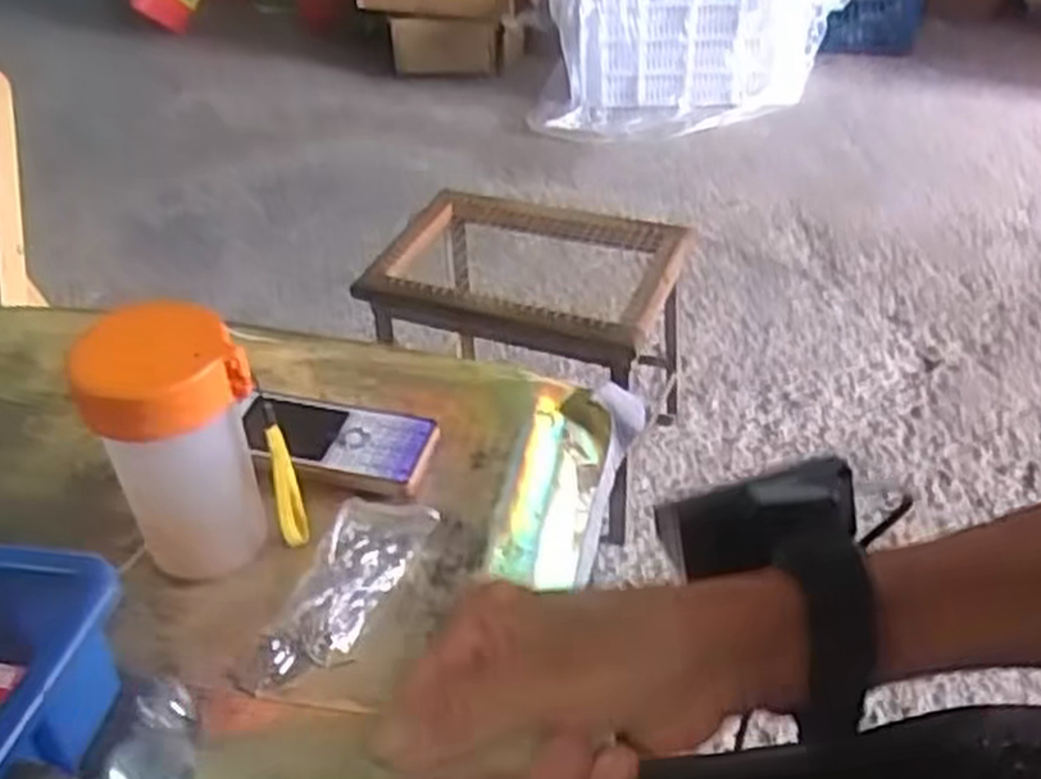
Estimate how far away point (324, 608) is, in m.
0.481
